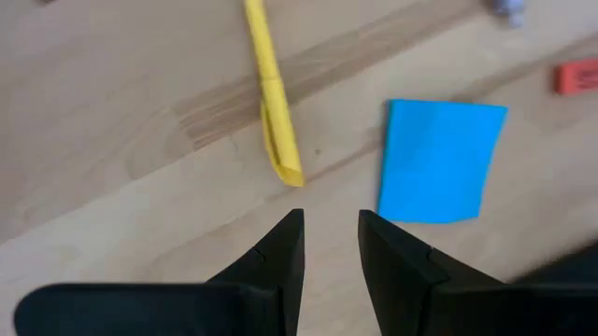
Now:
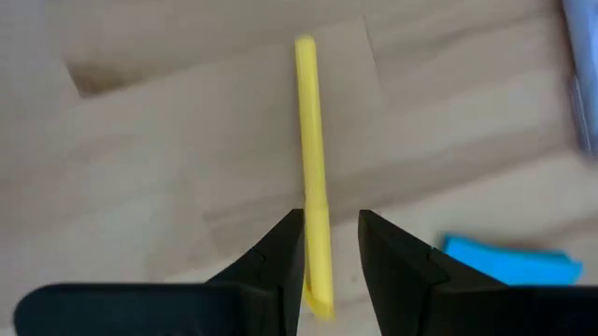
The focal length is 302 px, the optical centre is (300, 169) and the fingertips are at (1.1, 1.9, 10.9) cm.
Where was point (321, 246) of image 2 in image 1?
[282, 119]
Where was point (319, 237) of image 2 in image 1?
[278, 111]
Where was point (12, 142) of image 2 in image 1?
out of view
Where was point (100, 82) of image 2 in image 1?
out of view
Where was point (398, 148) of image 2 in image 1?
[335, 25]
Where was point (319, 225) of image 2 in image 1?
[275, 96]
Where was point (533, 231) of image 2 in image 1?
[462, 87]
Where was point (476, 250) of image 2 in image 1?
[419, 109]
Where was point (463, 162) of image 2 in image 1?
[393, 32]
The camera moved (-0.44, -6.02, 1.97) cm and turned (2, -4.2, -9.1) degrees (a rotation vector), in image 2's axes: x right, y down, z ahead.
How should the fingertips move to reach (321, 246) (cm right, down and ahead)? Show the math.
Same point in image 1: (282, 119)
Lens distortion: small
Without the rotation = (282, 119) rotated by (-2, 4.2, 9.1) degrees = (311, 129)
Shift in y = 129 − 246 = -117 px
Pixels from centre = 129 − 169 = -40 px
Depth = (focal length × move down − pixels from centre × move ahead) / shift = (302 × (-6.02) − (-40) × 1.97) / (-117) = (-1818.04 − (-78.8)) / (-117) = -1739.24 / (-117) = 14.9 cm
Right of the camera = (x − centre x) × depth / focal length = (321 − 300) × 14.9 / 302 = 1.0 cm
Down from the camera = (y − centre y) × depth / focal length = (246 − 169) × 14.9 / 302 = 3.8 cm
From the fingertips = (right, down, depth) − fingertips = (1.0, 3.8, 14.9) − (1.1, 1.9, 10.9) = (-0.1, 1.9, 4.0) cm
Would closing now pinch that exact spot? no
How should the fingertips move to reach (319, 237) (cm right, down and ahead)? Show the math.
Same point in image 1: (278, 111)
Lens distortion: small
Without the rotation = (278, 111) rotated by (-2, 4.2, 9.1) degrees = (309, 121)
Shift in y = 121 − 237 = -116 px
Pixels from centre = 121 − 169 = -48 px
Depth = (focal length × move down − pixels from centre × move ahead) / shift = (302 × (-6.02) − (-48) × 1.97) / (-116) = (-1818.04 − (-94.56)) / (-116) = -1723.48 / (-116) = 14.9 cm
Right of the camera = (x − centre x) × depth / focal length = (319 − 300) × 14.9 / 302 = 0.9 cm
Down from the camera = (y − centre y) × depth / focal length = (237 − 169) × 14.9 / 302 = 3.4 cm
From the fingertips = (right, down, depth) − fingertips = (0.9, 3.4, 14.9) − (1.1, 1.9, 10.9) = (-0.2, 1.5, 4.0) cm
Would closing now pinch that exact spot? no
